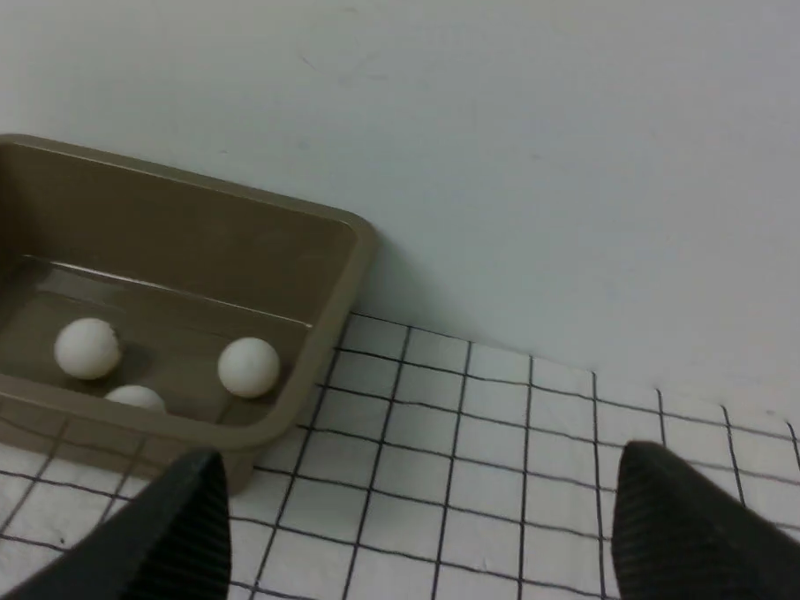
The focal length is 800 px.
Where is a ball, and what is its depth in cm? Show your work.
Position in the image: (249, 358)
Endpoints: (217, 368), (278, 368)
Size in pixels = 278 − 217 = 61 px
Real size ≈ 3.9 cm
Distance = focal length × real size ÷ size in pixels = 800 × 3.9 ÷ 61 = 51.1 cm
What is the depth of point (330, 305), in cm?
48.7
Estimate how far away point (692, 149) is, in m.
0.48
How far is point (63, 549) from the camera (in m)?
0.43
